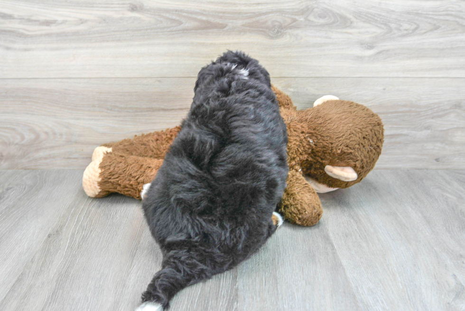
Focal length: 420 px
<question>How do point 42,174 and point 260,92 compare, which is closer to the camera?</question>
<answer>point 260,92</answer>
<question>If I drew a straight line from the plush stuffed animal at 310,156 to point 11,100, how long would it be?</question>
<answer>0.571 metres</answer>
<question>From point 260,92, how far is point 42,174?</question>
<answer>0.503 metres</answer>
<question>What's the distance to the plush stuffed animal at 310,156 from the camera position?</question>
<answer>0.713 metres</answer>
